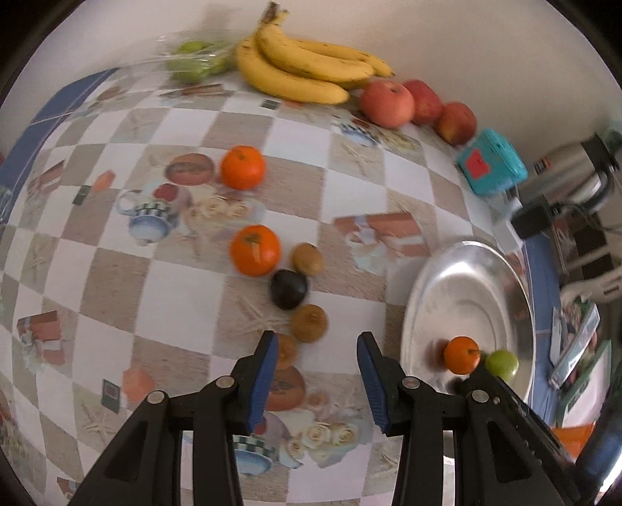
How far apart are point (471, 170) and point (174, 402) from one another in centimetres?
39.9

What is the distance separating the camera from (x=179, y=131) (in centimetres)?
19.1

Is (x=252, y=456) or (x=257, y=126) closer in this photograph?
(x=252, y=456)

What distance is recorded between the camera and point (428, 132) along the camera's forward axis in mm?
301

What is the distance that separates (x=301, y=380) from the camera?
0.529 feet

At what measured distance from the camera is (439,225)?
0.777 ft

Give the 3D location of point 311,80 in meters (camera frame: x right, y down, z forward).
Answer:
(-0.004, -0.235, 0.220)

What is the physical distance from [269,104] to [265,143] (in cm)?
7.4

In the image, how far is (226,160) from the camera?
165 millimetres

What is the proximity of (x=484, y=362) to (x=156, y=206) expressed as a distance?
0.363 metres

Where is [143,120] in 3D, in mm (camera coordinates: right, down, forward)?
(-203, -181, 182)

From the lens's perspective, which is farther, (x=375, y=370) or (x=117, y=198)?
(x=117, y=198)

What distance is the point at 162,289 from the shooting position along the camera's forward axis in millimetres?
153

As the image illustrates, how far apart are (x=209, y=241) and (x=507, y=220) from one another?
365mm

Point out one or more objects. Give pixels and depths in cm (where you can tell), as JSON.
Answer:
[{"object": "metal kettle", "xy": [571, 171]}, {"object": "dark fruit", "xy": [289, 288], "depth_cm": 15.9}, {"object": "brown kiwi", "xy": [308, 323], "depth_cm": 15.3}]

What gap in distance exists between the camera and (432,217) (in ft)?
0.778

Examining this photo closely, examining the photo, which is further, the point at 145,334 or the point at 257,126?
the point at 257,126

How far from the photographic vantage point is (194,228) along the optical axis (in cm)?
17.3
